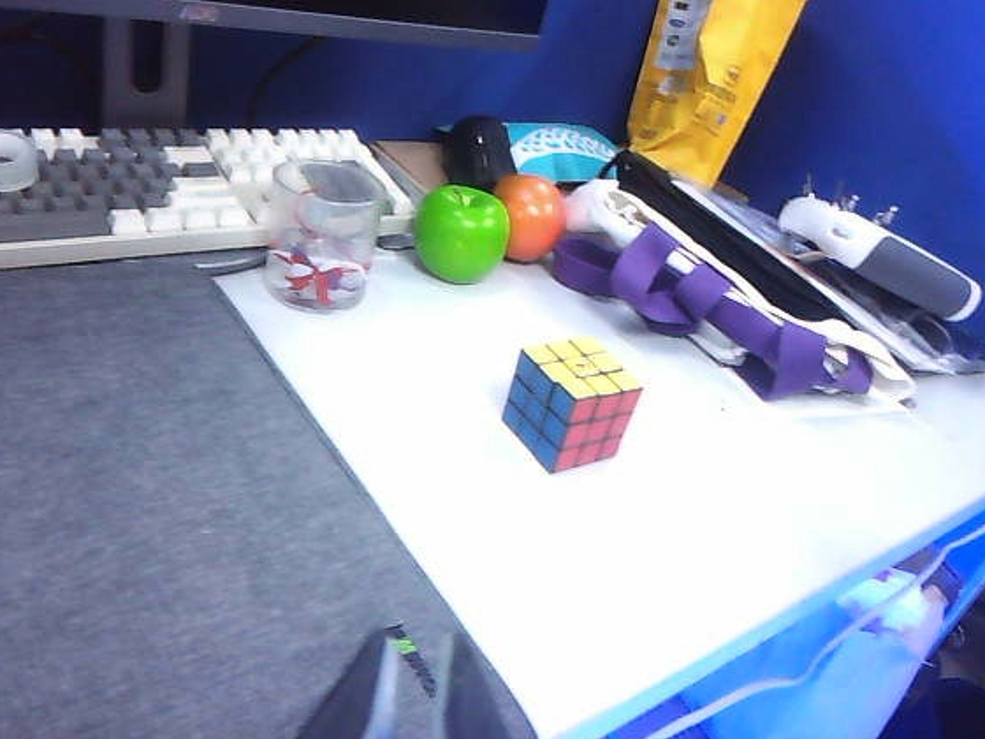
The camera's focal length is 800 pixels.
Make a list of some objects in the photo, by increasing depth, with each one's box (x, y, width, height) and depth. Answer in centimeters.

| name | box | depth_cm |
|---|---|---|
| rubik's cube | [503, 338, 139, 135] | 46.4 |
| clear plastic cup | [264, 162, 121, 149] | 54.2 |
| purple strap | [554, 225, 318, 176] | 60.0 |
| green apple | [413, 185, 97, 98] | 63.6 |
| white remote controller | [779, 195, 202, 125] | 68.8 |
| black computer mouse | [445, 116, 72, 76] | 75.8 |

